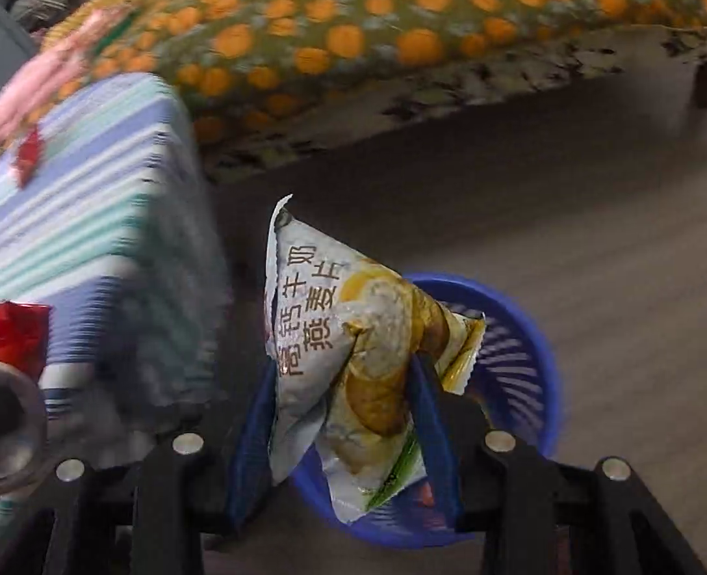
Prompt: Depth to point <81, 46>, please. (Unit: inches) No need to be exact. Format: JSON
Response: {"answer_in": 18}

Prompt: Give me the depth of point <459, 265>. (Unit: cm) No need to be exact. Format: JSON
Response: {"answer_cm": 67}

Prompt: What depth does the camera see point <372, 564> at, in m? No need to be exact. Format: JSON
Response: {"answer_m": 0.50}

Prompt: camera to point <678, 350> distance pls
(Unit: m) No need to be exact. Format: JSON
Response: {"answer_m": 0.48}

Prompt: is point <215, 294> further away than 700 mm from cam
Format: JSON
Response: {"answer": false}

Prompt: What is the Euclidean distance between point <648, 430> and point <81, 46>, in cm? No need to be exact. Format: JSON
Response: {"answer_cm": 110}

